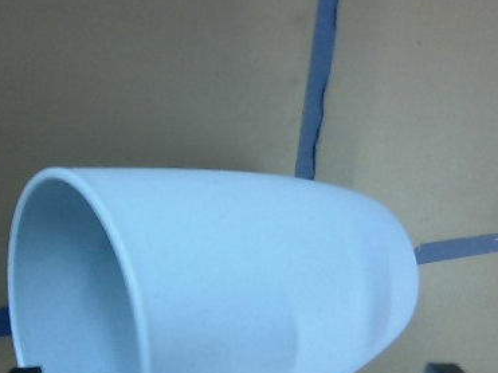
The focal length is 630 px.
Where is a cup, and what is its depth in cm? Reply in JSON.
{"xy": [189, 305], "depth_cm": 13.1}
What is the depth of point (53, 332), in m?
0.176
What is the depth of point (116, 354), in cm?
18.2
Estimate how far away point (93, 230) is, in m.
0.176
